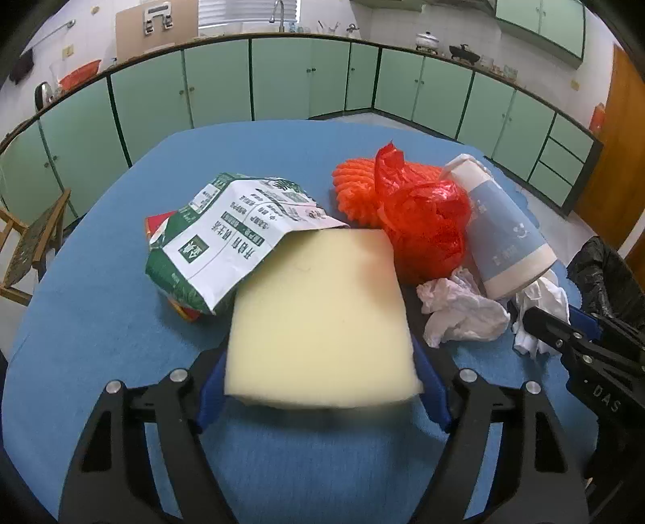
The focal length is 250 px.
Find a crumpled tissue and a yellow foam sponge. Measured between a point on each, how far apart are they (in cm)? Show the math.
Crumpled tissue: pixel (460, 315), depth ≈ 10.4 cm
Yellow foam sponge: pixel (319, 310), depth ≈ 9.4 cm
Difference across the image ≈ 6.7 cm
Depth difference = 10.4 - 9.4 = 1.0 cm
Distance = √(difference across the image² + depth difference²) = √(6.7² + 1.0²) = 6.8 cm
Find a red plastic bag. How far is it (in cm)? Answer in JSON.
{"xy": [423, 217], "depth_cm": 10.1}
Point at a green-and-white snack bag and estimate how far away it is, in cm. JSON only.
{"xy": [230, 238], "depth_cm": 11.0}
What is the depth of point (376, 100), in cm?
208.2
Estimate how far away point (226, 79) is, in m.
1.11
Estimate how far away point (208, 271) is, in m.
0.10
